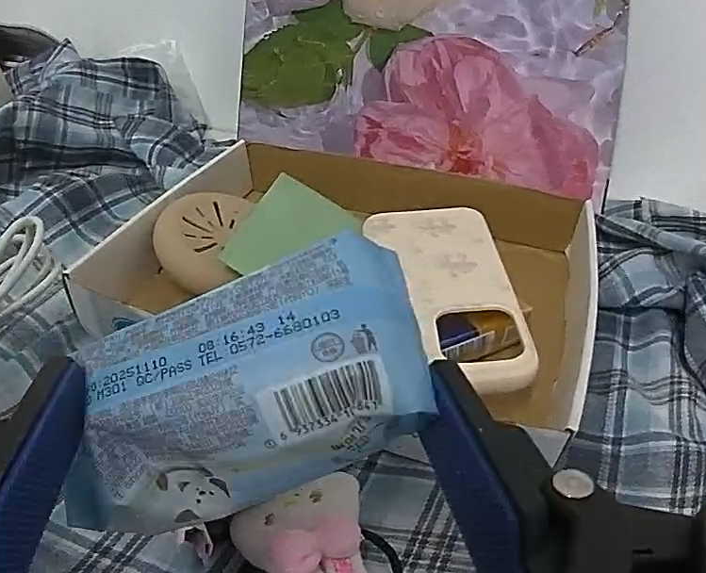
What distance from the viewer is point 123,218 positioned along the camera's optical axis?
0.381 meters

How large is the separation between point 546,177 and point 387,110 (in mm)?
123

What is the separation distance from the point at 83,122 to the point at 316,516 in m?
0.392

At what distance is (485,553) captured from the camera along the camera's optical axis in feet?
0.264

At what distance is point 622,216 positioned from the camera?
0.366m

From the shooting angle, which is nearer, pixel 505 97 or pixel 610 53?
pixel 610 53

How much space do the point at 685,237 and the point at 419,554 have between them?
233 mm

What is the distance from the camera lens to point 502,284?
0.895 feet

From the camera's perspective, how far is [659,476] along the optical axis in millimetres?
213

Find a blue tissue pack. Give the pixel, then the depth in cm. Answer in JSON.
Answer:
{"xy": [248, 377], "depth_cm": 10.0}

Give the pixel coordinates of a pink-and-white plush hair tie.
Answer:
[314,538]

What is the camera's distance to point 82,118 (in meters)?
0.429

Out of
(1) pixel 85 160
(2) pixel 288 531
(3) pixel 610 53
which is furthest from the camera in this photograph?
(1) pixel 85 160

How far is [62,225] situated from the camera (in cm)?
34.8

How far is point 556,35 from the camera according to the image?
1.100ft

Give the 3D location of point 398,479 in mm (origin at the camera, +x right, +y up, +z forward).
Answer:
(20, -77, 222)

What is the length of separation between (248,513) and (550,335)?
17.9 cm

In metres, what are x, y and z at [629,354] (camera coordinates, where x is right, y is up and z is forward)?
(0.146, -0.039, 0.278)

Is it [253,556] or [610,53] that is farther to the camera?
[610,53]
